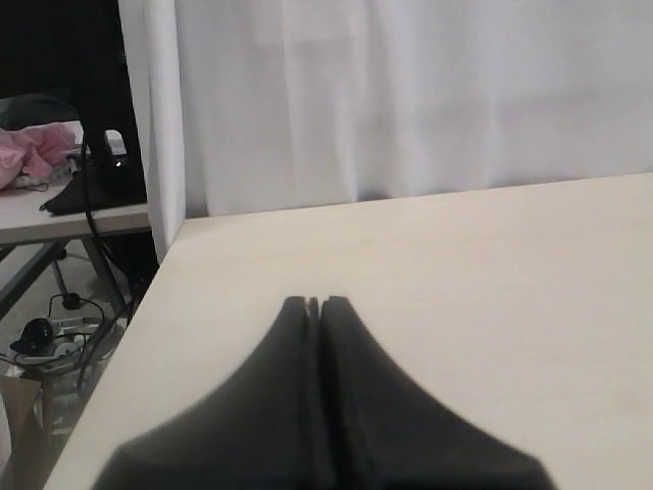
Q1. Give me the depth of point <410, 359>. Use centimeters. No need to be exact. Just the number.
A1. 42

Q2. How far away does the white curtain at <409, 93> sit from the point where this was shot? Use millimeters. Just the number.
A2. 622

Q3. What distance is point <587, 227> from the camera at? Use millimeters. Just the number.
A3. 574

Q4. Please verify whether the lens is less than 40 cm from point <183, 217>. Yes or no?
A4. No

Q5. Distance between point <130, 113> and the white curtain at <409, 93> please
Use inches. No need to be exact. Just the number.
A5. 16

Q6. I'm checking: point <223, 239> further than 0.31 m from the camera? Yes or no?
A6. Yes

